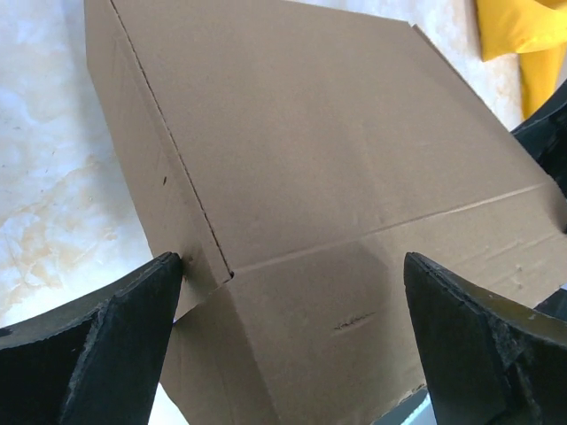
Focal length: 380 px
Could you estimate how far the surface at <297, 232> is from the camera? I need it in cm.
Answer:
14.3 cm.
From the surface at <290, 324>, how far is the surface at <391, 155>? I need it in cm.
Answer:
10.5 cm.
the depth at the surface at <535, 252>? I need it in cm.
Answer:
21.2 cm.
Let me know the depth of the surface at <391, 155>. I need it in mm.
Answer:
190 mm.
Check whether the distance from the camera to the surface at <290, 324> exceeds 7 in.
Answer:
No.
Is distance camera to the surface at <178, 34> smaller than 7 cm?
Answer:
No.
